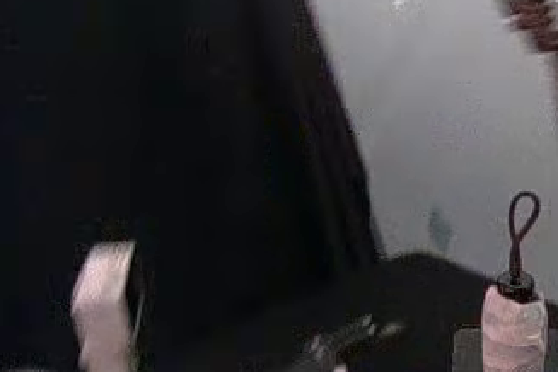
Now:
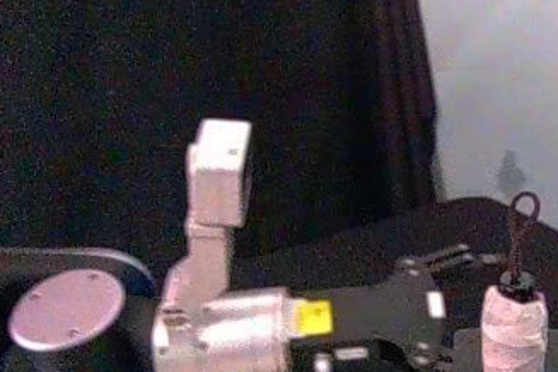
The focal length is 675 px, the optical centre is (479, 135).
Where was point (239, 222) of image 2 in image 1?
[131, 339]
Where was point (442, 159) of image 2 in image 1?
[378, 218]
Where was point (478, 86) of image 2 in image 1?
[398, 146]
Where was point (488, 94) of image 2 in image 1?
[408, 153]
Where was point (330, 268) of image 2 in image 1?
[271, 345]
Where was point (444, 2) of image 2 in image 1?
[357, 70]
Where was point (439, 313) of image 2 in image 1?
out of view
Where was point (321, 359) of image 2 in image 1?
out of view
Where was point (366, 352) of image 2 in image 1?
out of view
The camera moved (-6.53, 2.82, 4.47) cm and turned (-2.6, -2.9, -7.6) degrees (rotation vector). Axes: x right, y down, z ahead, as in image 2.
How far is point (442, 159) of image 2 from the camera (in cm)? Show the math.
Match in image 1: (378, 218)
Lens distortion: small
Corrected for the turn = (378, 218) rotated by (2.6, 2.9, 7.6) degrees = (405, 175)
Shift in x = 405 - 442 = -37 px
Pixels from centre = 405 - 479 = -74 px
Depth = (focal length * move right - pixels from centre * move ahead) / shift = (675 * (-6.53) - (-74) * 4.47) / (-37) = (-4407.75 - (-330.78)) / (-37) = -4076.97 / (-37) = 110.2 cm
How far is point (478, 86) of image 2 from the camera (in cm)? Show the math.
Match in image 1: (398, 146)
Lens distortion: small
Corrected for the turn = (398, 146) rotated by (2.6, 2.9, 7.6) degrees = (434, 107)
Shift in x = 434 - 478 = -44 px
Pixels from centre = 434 - 479 = -45 px
Depth = (focal length * move right - pixels from centre * move ahead) / shift = (675 * (-6.53) - (-45) * 4.47) / (-44) = (-4407.75 - (-201.15)) / (-44) = -4206.6 / (-44) = 95.6 cm
